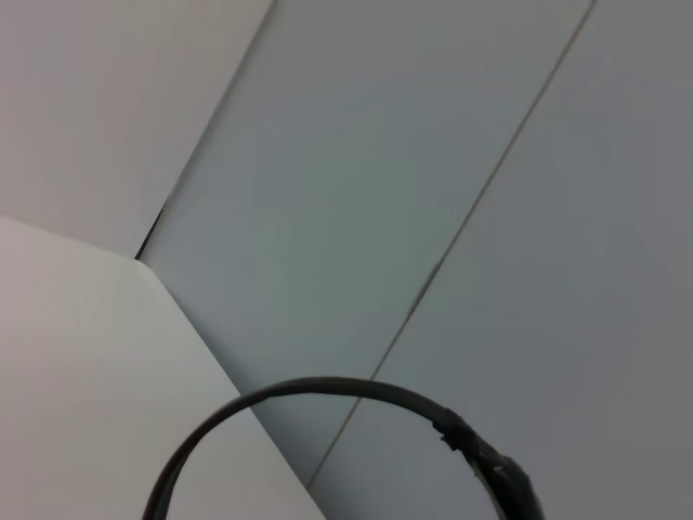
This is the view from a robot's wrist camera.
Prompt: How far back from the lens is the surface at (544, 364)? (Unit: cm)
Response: roughly 42.1 cm

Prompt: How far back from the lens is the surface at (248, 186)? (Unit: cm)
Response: roughly 69.5 cm

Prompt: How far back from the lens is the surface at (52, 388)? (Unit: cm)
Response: roughly 44.9 cm

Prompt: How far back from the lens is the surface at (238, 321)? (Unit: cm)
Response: roughly 65.0 cm

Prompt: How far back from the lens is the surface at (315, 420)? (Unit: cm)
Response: roughly 54.7 cm

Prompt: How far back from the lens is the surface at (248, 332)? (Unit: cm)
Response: roughly 63.6 cm

